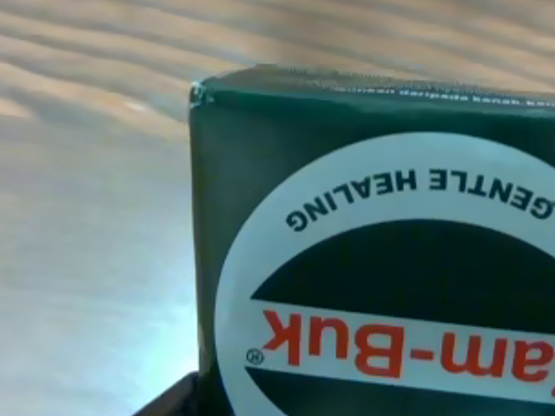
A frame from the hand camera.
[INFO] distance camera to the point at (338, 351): 7.7 cm.
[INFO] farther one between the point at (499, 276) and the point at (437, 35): The point at (437, 35).
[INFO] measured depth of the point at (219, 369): 8.2 cm.
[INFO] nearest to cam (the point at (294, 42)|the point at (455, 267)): The point at (455, 267).
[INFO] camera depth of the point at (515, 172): 6.5 cm.
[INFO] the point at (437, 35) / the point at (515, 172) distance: 18.5 cm.
